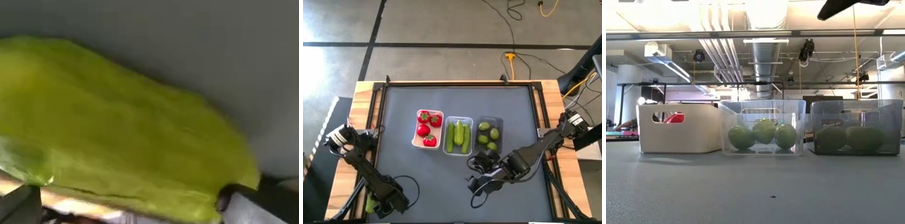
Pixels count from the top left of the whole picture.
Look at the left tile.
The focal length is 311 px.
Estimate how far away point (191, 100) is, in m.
0.099
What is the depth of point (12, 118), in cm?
8.2
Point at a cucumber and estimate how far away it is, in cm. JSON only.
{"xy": [85, 128], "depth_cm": 8.6}
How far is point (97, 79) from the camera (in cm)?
8.7
